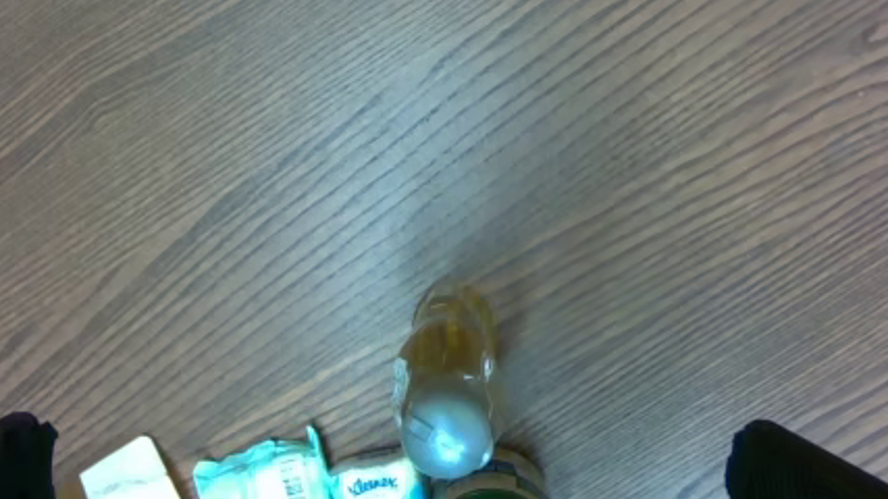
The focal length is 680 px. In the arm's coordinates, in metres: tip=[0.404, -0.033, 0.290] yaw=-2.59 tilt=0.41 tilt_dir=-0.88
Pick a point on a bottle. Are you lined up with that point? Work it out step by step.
Bottle: pixel (448, 354)
Where the gripper would land: (443, 254)
Gap right in the image ≈ 0.004 m
Gap up in the image ≈ -0.026 m
Image right, in the arm's axes = (cos(yaw), sin(yaw)) = (cos(-2.59), sin(-2.59)) = (-0.852, -0.524)
Image up, in the arm's axes = (-sin(yaw), cos(yaw)) = (0.524, -0.852)
Move = gap right × image right + gap up × image up = 0.004 × (-0.852, -0.524) + (-0.026) × (0.524, -0.852) = (-0.017, 0.020) m
New position = tip + move = (0.404, -0.033) + (-0.017, 0.020) = (0.387, -0.013) m
Length of the move = √((-0.017)² + 0.020²) = 0.026 m
Lined up (within 0.02 m)? 0.026 ≥ 0.02, so no
